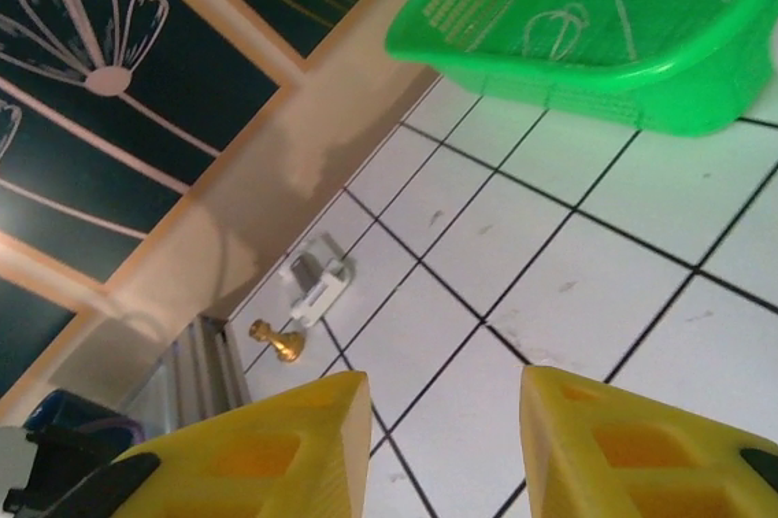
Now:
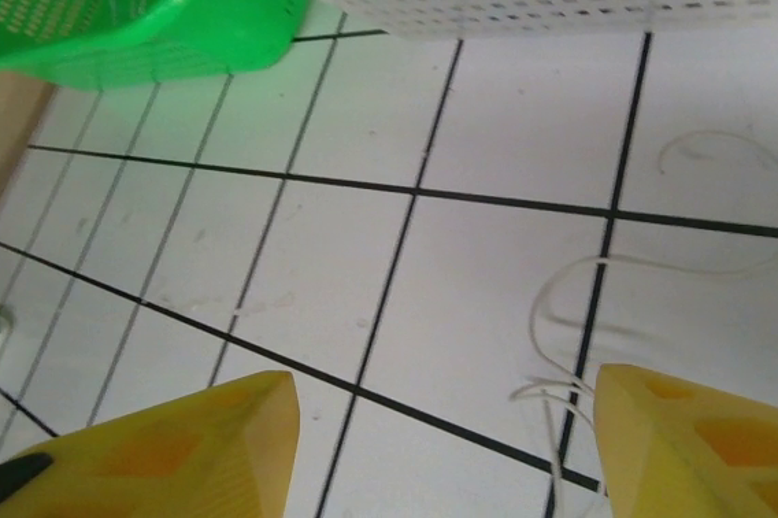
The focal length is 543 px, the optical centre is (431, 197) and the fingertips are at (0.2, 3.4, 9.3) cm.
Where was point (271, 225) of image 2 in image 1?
[664, 316]
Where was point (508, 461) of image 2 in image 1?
out of view
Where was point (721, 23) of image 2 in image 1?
out of view
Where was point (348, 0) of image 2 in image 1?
out of view
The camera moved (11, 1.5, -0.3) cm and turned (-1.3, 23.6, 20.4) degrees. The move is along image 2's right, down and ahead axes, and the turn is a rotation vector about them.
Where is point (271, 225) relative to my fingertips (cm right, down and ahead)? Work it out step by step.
Match in image 1: (664, 316)
Lens distortion: small
Corrected for the turn = (664, 316) rotated by (1.3, -23.6, -20.4) degrees = (453, 250)
Parallax in x = 453 - 271 = 182 px
Pixels from centre = 453 - 431 = 22 px
Depth = (focal length * move right - pixels from centre * move ahead) / parallax = (543 * 11 - 22 * (-0.3)) / 182 = (5973 - (-6.6)) / 182 = 5979.6 / 182 = 32.9 cm
Right of the camera = (x - centre x) * depth / focal length = (271 - 431) * 32.9 / 543 = -9.7 cm
Down from the camera = (y - centre y) * depth / focal length = (225 - 197) * 32.9 / 543 = 1.7 cm
Offset = (right, down, depth) - fingertips = (-9.7, 1.7, 32.9) - (0.2, 3.4, 9.3) = (-9.9, -1.7, 23.6) cm
Would closing now pinch that exact spot? no
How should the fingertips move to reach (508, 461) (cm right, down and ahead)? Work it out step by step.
Match in image 1: out of view, so can't triangulate
Depth by eye ≈ 20.7 cm
Right of the camera = (x - centre x) * depth / focal length = (508 - 431) * 20.7 / 543 = 2.9 cm
Down from the camera = (y - centre y) * depth / focal length = (461 - 197) * 20.7 / 543 = 10.1 cm
Offset = (right, down, depth) - fingertips = (2.9, 10.1, 20.7) - (0.2, 3.4, 9.3) = (2.7, 6.7, 11.4) cm
Would closing now pinch that exact spot? no
